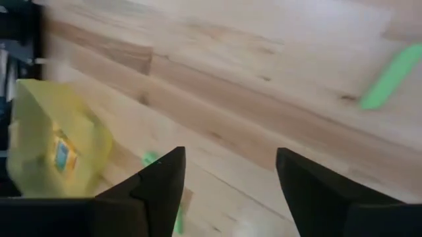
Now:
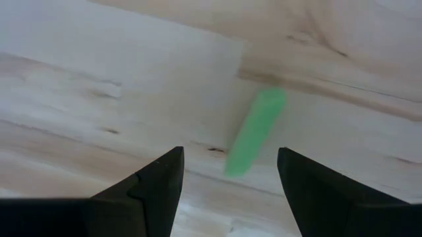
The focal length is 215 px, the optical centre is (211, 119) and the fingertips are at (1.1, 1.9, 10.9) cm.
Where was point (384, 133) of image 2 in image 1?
out of view
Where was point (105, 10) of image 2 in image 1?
out of view
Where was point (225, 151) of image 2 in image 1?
[357, 99]
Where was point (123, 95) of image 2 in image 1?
[283, 52]
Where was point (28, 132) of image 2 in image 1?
[204, 77]
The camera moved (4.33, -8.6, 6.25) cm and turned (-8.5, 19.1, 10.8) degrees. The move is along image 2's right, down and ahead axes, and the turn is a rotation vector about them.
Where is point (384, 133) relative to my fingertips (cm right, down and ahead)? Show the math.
Match in image 1: out of view, so can't triangulate
Estimated depth ≈ 12.6 cm
Right of the camera ≈ 10.3 cm
Down from the camera ≈ 0.9 cm
Offset = (right, down, depth) - fingertips = (10.3, 0.9, 12.6) - (1.1, 1.9, 10.9) = (9.2, -1.0, 1.7) cm
Between the fingers? no
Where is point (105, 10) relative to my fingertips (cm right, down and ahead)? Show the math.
Match in image 1: out of view, so can't triangulate
Estimated depth ≈ 12.1 cm
Right of the camera = (x - centre x) * depth / focal length = (105 - 211) * 12.1 / 215 = -6.0 cm
Down from the camera = (y - centre y) * depth / focal length = (10 - 119) * 12.1 / 215 = -6.1 cm
Offset = (right, down, depth) - fingertips = (-6.0, -6.1, 12.1) - (1.1, 1.9, 10.9) = (-7.1, -8.0, 1.2) cm
Between the fingers? no
